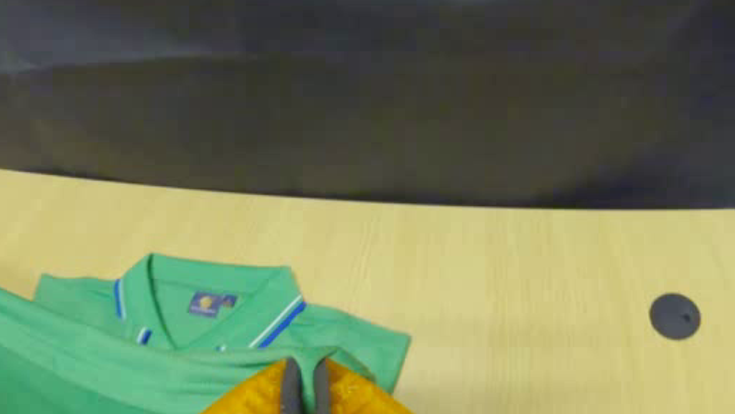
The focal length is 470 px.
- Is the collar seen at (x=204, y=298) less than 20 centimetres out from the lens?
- no
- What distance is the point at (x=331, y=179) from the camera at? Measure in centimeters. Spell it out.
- forty-six centimetres
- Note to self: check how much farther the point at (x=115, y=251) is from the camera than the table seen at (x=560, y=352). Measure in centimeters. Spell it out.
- ten centimetres
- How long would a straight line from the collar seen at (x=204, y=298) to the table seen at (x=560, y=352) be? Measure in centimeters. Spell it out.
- thirty-one centimetres
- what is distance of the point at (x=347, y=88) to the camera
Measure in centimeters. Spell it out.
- thirty-seven centimetres
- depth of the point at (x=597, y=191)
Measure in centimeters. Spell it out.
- forty-three centimetres
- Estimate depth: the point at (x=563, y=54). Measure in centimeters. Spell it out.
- thirty-two centimetres
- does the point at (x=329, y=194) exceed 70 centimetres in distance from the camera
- no
